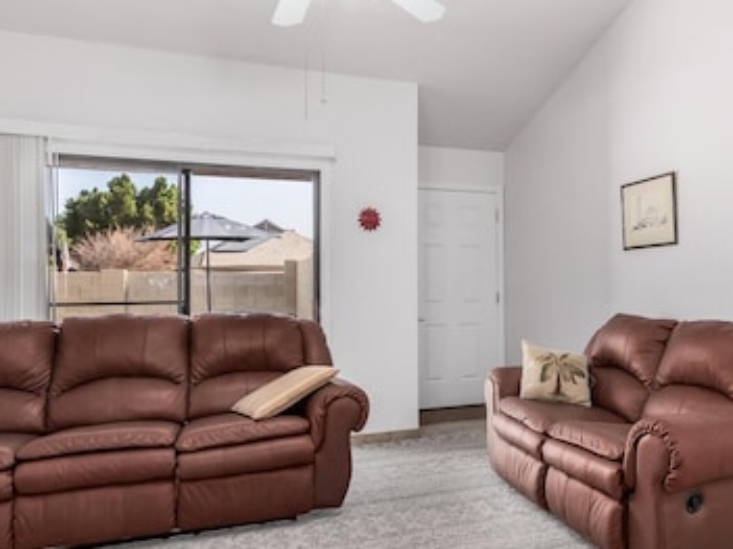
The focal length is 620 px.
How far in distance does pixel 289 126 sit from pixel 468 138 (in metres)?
1.76

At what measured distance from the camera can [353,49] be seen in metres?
4.42

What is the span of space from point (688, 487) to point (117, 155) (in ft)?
12.8

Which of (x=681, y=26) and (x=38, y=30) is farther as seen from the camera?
(x=38, y=30)

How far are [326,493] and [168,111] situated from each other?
278cm

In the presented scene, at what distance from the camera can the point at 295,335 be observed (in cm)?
375

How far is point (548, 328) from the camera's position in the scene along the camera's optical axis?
4998mm

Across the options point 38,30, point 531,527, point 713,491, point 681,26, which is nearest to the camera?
point 713,491

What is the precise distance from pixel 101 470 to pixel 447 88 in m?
3.51

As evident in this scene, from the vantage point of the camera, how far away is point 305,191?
4.76m

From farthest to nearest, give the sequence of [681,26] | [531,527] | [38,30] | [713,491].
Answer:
[38,30]
[681,26]
[531,527]
[713,491]

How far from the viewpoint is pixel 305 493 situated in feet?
10.2

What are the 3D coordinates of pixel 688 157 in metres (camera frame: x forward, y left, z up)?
(3.41, -1.92, 0.70)

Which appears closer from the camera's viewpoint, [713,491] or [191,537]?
[713,491]

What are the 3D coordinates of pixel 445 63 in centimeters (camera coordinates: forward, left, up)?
(457, -61, 157)

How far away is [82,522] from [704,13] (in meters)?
4.04

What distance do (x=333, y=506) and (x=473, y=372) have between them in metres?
2.86

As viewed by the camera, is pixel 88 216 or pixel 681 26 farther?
pixel 88 216

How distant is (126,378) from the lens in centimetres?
358

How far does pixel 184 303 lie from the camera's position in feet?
14.9

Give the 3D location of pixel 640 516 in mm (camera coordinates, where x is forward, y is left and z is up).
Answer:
(2182, -1039, -924)

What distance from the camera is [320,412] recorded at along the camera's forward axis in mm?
3143

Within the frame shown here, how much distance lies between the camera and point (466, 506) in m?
3.19
